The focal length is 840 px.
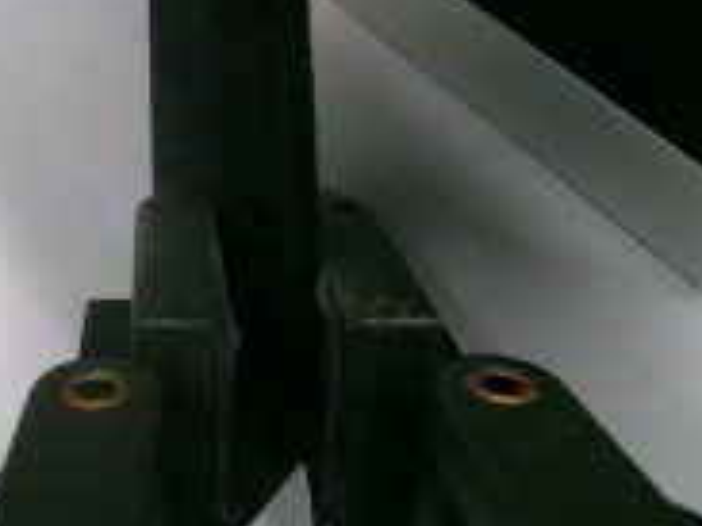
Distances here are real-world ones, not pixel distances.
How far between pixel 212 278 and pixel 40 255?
83mm

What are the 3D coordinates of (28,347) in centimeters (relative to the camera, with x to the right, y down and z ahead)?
(-5.8, 1.6, 14.4)

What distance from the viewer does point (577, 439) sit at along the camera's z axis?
70 millimetres

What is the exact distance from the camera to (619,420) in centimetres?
14.7

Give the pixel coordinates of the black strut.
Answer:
(228, 24)

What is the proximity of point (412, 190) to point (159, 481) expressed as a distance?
4.20 inches

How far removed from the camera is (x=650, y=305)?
0.155 m

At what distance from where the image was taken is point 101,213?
0.155 m

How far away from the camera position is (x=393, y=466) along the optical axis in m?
0.082

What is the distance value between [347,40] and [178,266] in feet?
0.333

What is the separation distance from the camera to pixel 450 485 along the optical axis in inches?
2.86

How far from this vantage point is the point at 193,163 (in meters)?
0.103

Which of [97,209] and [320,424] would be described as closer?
[320,424]

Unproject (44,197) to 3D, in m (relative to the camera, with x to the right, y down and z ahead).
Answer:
(-0.060, -0.013, 0.156)

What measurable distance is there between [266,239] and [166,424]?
24mm

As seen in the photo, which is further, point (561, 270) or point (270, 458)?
point (561, 270)

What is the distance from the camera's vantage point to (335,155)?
0.532 ft

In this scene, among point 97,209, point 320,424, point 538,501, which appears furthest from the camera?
point 97,209
